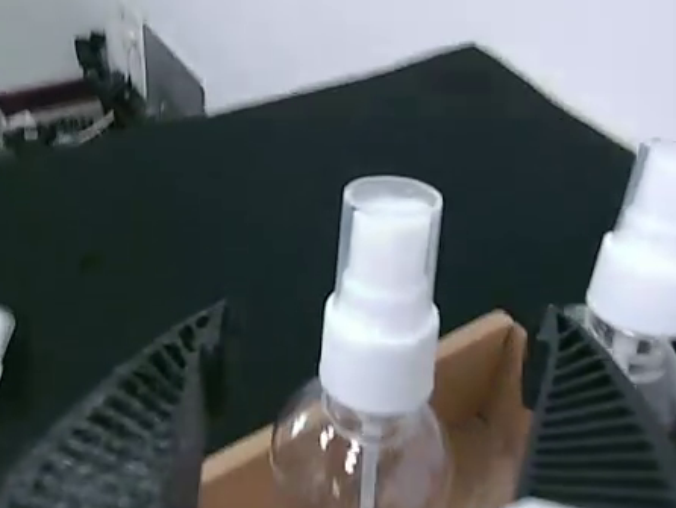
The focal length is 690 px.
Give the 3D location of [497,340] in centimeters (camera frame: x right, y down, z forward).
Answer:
(5.3, 2.9, 23.4)

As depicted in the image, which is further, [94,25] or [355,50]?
[94,25]

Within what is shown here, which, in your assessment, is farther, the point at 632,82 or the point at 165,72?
the point at 165,72

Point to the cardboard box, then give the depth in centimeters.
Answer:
(473, 354), 22.9 centimeters

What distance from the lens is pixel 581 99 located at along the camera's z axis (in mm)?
467

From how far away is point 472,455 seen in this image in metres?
0.236

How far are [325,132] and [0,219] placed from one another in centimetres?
15.8

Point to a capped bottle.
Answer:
[367, 428]

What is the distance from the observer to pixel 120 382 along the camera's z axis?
0.103m

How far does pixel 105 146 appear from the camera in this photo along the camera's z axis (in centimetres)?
33.2

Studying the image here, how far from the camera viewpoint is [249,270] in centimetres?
28.3

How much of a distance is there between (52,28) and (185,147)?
4.839ft

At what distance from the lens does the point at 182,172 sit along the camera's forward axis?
1.047 feet

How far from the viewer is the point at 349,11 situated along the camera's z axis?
2.145ft

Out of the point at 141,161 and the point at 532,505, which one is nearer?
the point at 532,505

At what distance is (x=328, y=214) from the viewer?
308 millimetres

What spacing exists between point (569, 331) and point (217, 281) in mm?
183

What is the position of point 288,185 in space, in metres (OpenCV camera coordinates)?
(-0.023, -0.032, 0.319)

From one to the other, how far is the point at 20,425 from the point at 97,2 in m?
1.335
